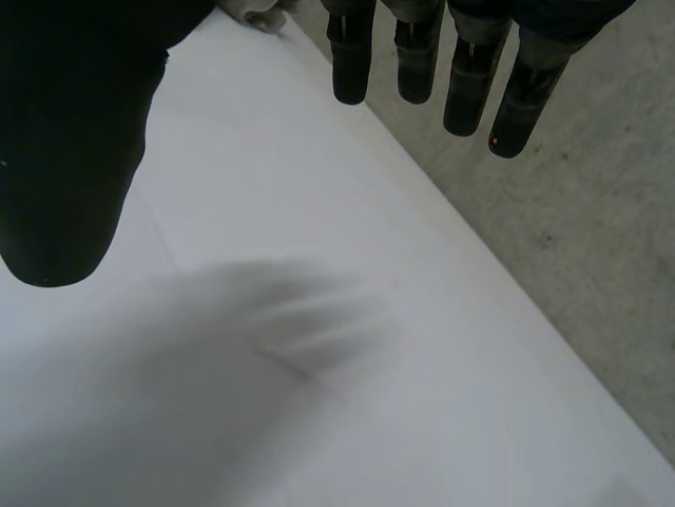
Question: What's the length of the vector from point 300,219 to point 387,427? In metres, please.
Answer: 0.170

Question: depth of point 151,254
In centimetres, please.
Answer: 21.6

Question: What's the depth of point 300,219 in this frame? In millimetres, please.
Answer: 336

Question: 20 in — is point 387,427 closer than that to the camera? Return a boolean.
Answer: True

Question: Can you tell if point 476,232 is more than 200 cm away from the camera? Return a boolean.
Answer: False

